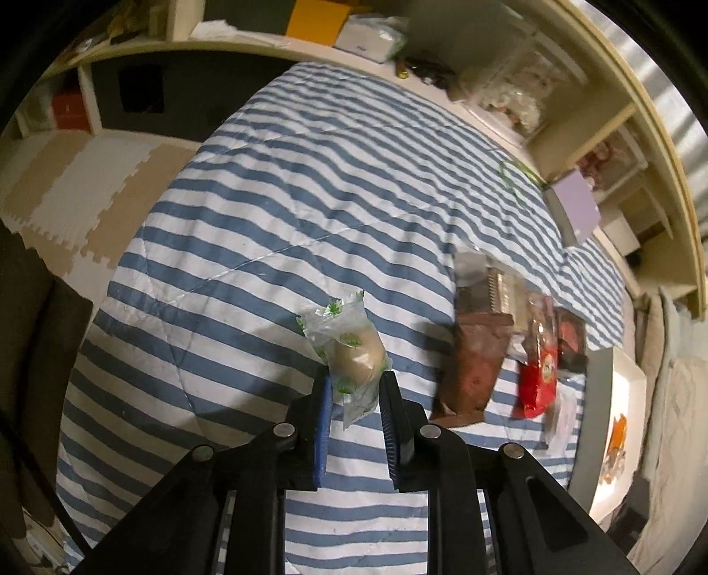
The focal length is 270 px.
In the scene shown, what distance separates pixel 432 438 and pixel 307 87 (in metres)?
0.304

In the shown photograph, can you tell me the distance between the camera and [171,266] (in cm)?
13.6

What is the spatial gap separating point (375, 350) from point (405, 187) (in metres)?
0.155

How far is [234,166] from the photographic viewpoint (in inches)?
6.52

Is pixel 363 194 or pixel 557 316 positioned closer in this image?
pixel 363 194

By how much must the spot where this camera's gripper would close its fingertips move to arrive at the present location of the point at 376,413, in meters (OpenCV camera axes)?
(0.014, 0.030, 0.032)

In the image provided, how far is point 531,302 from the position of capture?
0.225m

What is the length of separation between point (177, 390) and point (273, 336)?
6.4 cm

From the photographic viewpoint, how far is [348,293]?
0.176m

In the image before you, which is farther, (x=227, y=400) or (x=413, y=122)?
(x=413, y=122)

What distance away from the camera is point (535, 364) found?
208mm

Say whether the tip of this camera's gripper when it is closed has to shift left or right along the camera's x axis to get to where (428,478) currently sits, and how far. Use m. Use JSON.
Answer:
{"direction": "right", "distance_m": 0.020}

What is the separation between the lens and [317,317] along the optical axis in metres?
0.127

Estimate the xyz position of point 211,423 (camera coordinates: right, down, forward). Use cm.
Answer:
(-7.6, 6.2, 12.8)

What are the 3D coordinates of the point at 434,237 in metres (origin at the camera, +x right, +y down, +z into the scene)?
(0.065, -0.055, 0.212)

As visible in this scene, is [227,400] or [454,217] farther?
[454,217]

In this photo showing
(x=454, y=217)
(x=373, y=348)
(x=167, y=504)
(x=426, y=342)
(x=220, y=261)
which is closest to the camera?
(x=167, y=504)

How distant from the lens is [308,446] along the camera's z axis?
0.233 feet

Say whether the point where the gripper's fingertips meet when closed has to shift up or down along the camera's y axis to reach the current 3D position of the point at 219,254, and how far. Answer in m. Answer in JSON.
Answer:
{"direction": "up", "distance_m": 0.066}

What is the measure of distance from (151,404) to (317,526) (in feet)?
0.395

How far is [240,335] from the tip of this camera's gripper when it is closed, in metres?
0.066

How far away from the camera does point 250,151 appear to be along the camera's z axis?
0.569ft

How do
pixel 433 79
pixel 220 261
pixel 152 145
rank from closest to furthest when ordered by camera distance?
pixel 220 261 < pixel 433 79 < pixel 152 145

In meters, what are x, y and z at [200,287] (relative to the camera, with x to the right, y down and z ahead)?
(-0.085, -0.011, 0.140)

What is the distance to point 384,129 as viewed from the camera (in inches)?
8.99

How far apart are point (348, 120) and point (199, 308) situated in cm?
20.7

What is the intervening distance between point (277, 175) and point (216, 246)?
2.71 inches
